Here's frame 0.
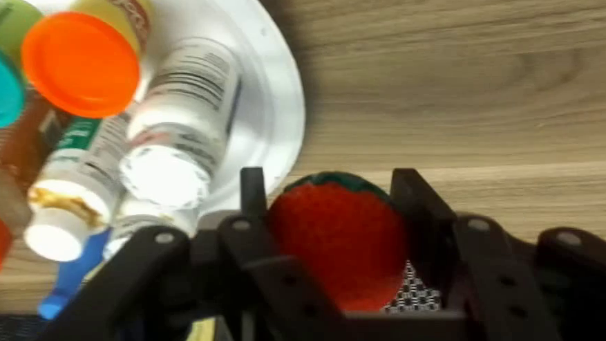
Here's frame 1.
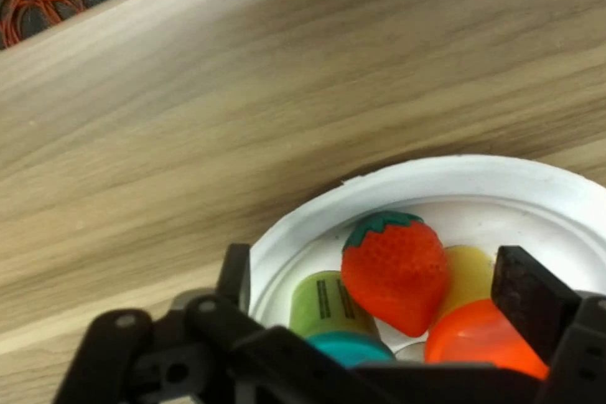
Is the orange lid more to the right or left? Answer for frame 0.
Left.
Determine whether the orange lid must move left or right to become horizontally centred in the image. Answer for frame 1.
Left.
